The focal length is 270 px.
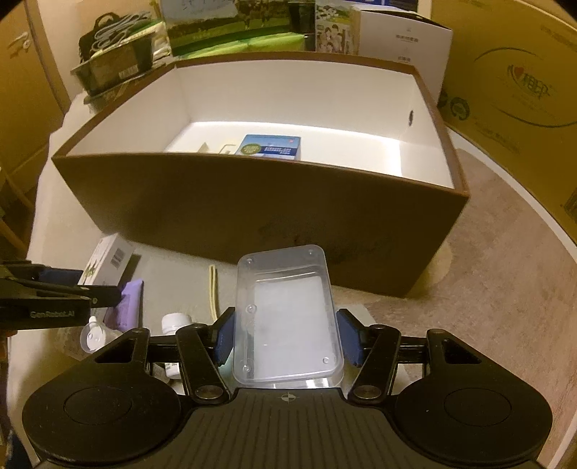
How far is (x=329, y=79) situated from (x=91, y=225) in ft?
1.179

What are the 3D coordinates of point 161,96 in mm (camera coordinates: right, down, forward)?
(-182, -219, 313)

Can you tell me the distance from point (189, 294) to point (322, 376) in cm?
15.8

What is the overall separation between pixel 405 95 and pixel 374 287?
0.821 ft

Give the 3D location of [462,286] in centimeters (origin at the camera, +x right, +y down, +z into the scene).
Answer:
(16.3, 3.6, 21.3)

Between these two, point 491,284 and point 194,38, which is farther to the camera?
point 194,38

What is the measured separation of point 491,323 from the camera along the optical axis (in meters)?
0.188

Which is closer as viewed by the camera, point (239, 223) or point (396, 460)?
point (396, 460)

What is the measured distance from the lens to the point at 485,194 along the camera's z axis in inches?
11.05

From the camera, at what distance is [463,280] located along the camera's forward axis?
0.216 metres

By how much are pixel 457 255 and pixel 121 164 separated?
306 mm

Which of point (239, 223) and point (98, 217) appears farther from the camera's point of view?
point (98, 217)

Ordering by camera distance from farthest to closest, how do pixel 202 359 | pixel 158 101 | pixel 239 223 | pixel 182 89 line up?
pixel 182 89
pixel 158 101
pixel 239 223
pixel 202 359

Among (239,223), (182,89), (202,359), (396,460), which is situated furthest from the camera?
(182,89)

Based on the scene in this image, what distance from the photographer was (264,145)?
0.899 ft

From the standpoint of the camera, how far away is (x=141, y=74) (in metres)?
0.425

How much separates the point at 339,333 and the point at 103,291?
191 mm

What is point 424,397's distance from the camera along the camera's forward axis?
2.00 inches

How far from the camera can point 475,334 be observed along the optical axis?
18.5 centimetres

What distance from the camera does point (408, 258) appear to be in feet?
0.550

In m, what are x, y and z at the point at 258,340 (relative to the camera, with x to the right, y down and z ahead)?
(-0.013, 0.041, 0.117)

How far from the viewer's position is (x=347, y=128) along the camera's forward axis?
1.145 ft

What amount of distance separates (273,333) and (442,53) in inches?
15.78
